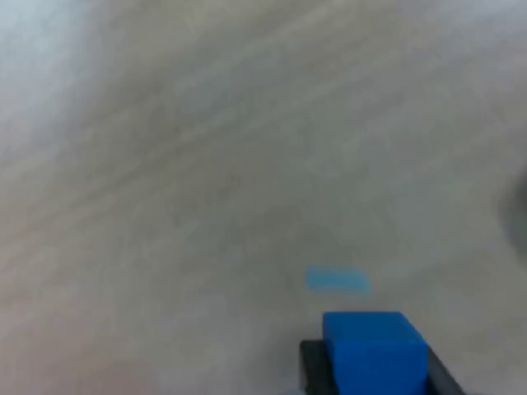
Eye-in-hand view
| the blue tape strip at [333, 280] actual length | 0.024m |
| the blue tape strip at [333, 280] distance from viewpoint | 0.186m |
